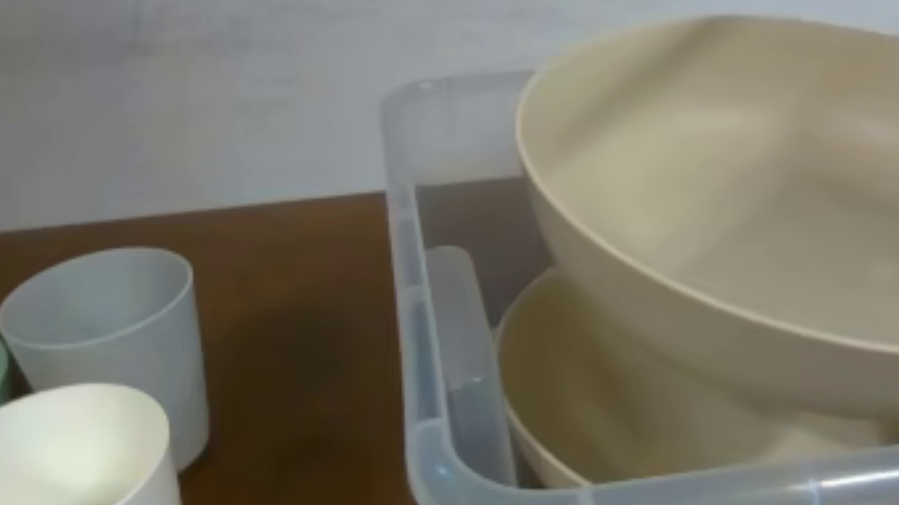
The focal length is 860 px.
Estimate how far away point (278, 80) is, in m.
0.577
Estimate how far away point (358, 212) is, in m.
0.596
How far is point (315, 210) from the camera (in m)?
0.605
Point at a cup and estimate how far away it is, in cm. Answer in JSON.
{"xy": [88, 345], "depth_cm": 31.9}
